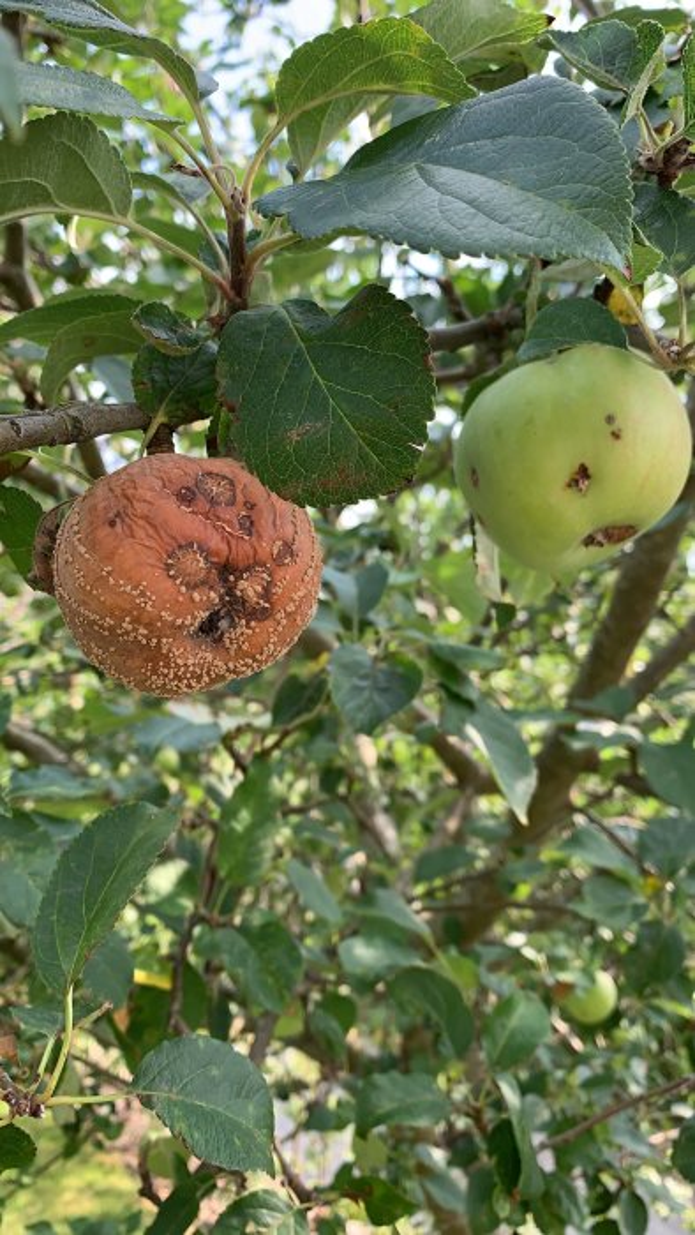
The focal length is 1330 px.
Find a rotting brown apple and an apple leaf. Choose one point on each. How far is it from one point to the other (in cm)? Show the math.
Rotting brown apple: at (186, 574), depth ≈ 33.4 cm
Apple leaf: at (484, 180), depth ≈ 29.4 cm
Offset across the image ≈ 11.1 cm
Depth offset = 33.4 - 29.4 = 4.0 cm
Distance = sqrt(offset across the image^2 + depth offset^2) = sqrt(11.1^2 + 4.0^2) = 11.8 cm
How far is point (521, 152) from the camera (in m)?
0.294
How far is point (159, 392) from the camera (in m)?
0.365
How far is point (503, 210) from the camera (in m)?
0.286
